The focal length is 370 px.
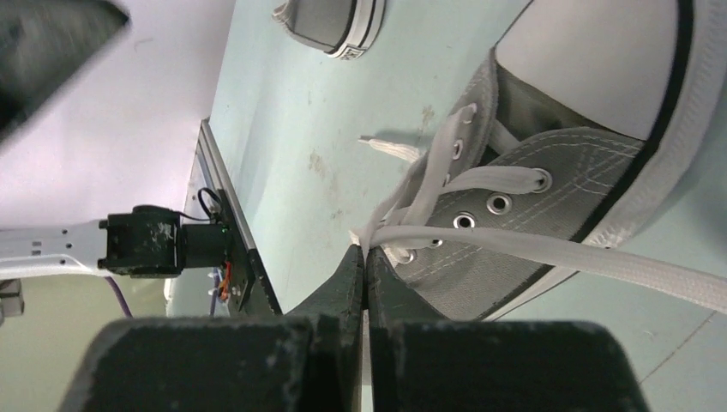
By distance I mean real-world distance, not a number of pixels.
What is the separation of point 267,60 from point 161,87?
305 mm

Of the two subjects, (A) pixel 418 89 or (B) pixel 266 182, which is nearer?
(A) pixel 418 89

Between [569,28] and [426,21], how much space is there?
133 millimetres

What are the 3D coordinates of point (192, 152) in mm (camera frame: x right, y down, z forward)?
(-360, -112, 759)

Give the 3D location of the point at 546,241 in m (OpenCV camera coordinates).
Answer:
(0.065, 0.013, 0.133)

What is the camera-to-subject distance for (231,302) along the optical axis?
52.0 centimetres

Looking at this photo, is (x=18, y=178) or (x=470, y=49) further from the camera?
(x=18, y=178)

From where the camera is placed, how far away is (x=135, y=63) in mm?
612

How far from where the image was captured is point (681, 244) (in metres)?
0.134

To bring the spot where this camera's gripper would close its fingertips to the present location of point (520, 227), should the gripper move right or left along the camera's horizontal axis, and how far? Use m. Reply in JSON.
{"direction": "right", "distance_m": 0.061}

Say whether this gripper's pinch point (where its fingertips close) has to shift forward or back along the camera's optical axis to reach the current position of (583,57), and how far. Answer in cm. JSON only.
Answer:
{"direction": "back", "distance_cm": 2.6}

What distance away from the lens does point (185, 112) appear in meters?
0.701

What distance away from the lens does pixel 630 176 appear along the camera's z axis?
4.87 inches

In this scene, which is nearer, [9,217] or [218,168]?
[218,168]

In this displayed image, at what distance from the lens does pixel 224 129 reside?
0.608 m

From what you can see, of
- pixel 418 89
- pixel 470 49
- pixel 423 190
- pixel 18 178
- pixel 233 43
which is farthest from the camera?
pixel 18 178

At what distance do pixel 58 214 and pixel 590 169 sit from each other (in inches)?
35.27

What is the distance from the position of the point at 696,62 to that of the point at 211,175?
0.660 metres

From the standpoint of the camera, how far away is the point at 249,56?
0.519 meters

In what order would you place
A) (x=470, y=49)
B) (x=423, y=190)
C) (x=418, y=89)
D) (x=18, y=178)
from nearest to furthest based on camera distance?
(x=423, y=190)
(x=470, y=49)
(x=418, y=89)
(x=18, y=178)

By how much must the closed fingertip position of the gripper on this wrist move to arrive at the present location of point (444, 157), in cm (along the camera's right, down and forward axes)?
(3.3, -3.8, 0.3)

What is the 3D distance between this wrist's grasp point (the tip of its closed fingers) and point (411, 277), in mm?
35

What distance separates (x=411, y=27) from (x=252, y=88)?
31.6cm

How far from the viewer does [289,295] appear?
39.2cm

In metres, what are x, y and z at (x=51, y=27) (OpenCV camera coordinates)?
(-0.126, -0.072, 0.147)

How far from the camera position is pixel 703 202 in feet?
0.425

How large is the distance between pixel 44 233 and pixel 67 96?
1.008ft
